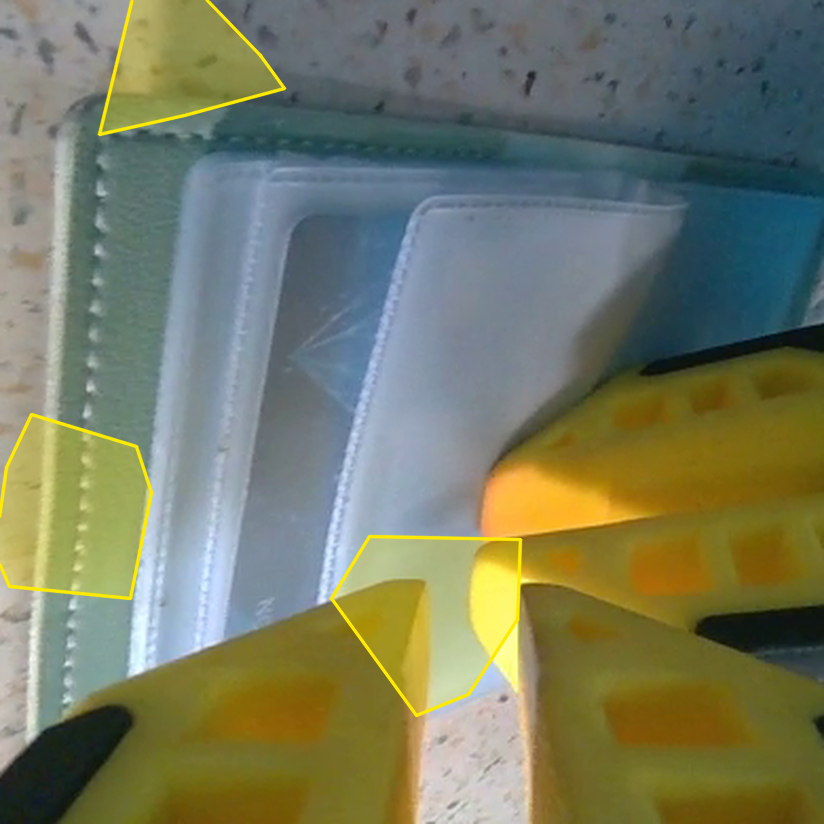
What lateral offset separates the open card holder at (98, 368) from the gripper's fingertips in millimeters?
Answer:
Something like 40 mm left.
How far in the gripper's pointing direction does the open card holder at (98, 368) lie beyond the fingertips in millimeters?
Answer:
Roughly 8 mm ahead of the tips.
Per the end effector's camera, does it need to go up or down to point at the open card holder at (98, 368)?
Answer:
The answer is up.
